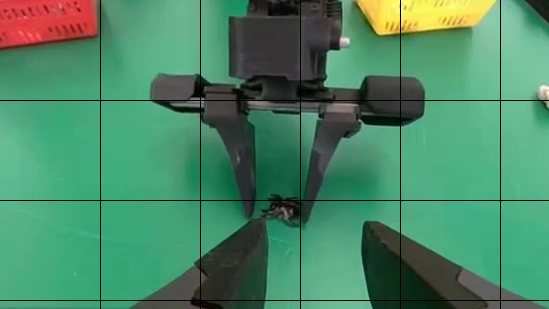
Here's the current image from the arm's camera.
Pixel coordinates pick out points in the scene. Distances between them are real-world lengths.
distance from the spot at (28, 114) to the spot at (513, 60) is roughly 49 cm
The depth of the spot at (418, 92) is 25 cm.
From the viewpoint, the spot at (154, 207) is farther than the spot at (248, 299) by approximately 20 cm.
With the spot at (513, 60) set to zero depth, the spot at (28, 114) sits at -6 cm.
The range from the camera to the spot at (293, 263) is 25 cm.
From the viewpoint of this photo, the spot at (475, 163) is 31 cm away.
